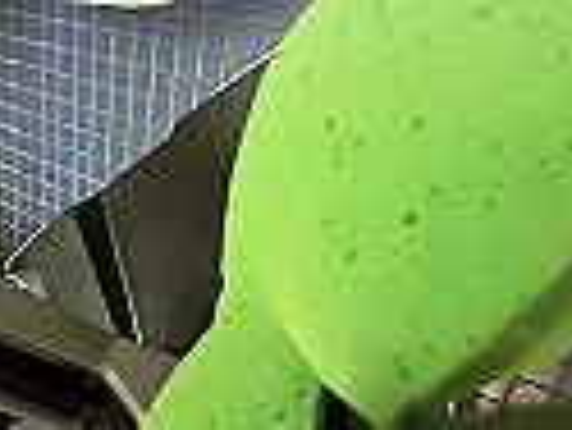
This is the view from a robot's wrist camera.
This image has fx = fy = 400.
Query: Which is the closer of the two, the spot at [43, 317] or the spot at [144, 38]?
Result: The spot at [43, 317].
Query: Does the spot at [180, 313] appear closer to the camera than the spot at [34, 98] in this picture?
Result: Yep.
Query: Say whether the spot at [569, 368] sits closer to the lens than the spot at [89, 29] does.
Result: Yep.
Query: How far apart are the spot at [43, 317] and the spot at [130, 327] in real space, point to point in inches?
Result: Approximately 8.9 in.
